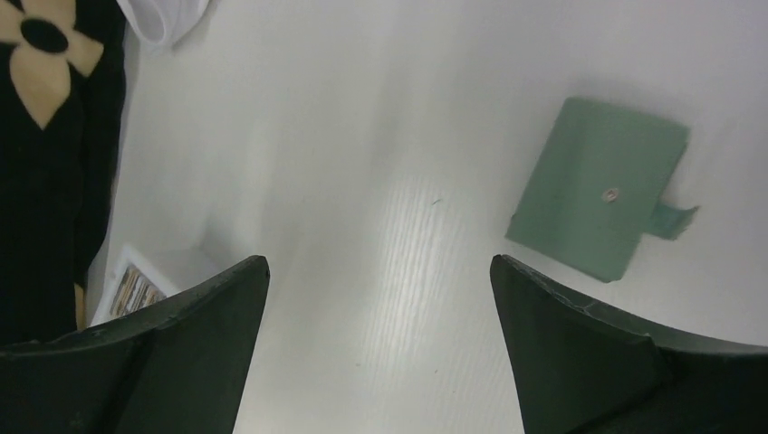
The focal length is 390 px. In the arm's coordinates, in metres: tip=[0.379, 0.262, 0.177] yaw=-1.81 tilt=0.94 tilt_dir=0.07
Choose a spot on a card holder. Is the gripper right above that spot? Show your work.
Card holder: at (593, 185)
Spot straight below the gripper: (463, 238)
Gap right in the image: about 0.088 m
Gap up in the image: about 0.037 m
Image right, in the arm's axes = (cos(yaw), sin(yaw)) = (cos(-1.81), sin(-1.81)) = (-0.237, -0.972)
Image up, in the arm's axes = (-sin(yaw), cos(yaw)) = (0.972, -0.237)
Move = gap right * image right + gap up * image up = 0.088 * (-0.237, -0.972) + 0.037 * (0.972, -0.237) = (0.015, -0.094) m
New position = tip + move = (0.379, 0.262) + (0.015, -0.094) = (0.394, 0.168) m
Length of the move = sqrt(0.015^2 + (-0.094)^2) = 0.095 m
Lined up (within 0.02 m)? 0.095 >= 0.02, so no
